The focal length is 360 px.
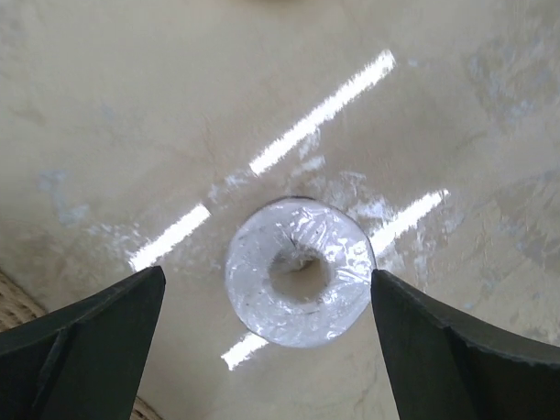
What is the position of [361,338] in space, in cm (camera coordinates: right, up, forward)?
(7.9, -12.5, 34.2)

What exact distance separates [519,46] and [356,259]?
0.881 feet

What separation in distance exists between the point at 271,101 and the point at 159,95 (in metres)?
0.102

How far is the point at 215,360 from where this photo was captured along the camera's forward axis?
342mm

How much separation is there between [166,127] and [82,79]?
0.087 metres

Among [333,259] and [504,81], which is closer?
[333,259]

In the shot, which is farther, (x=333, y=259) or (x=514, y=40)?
(x=514, y=40)

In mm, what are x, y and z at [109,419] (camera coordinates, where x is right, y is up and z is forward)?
(-48, -59, 100)

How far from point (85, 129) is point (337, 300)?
0.270 m

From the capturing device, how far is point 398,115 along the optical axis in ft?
1.080

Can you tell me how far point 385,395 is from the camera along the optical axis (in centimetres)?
34.6

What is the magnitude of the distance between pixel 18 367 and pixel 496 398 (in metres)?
0.087

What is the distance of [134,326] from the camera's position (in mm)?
116

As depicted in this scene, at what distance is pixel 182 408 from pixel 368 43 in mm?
389

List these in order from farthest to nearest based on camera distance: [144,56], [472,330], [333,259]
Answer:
[144,56] → [333,259] → [472,330]

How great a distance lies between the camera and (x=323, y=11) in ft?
1.060

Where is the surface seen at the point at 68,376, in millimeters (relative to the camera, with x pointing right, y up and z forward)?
(-48, -38, 80)

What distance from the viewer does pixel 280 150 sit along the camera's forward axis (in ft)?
1.084

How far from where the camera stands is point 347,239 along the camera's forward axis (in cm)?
23.1

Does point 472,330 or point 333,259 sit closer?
point 472,330

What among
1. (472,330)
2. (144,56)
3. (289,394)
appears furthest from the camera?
(289,394)

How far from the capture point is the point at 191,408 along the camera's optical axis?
0.345 meters

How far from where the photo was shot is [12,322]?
29.7cm
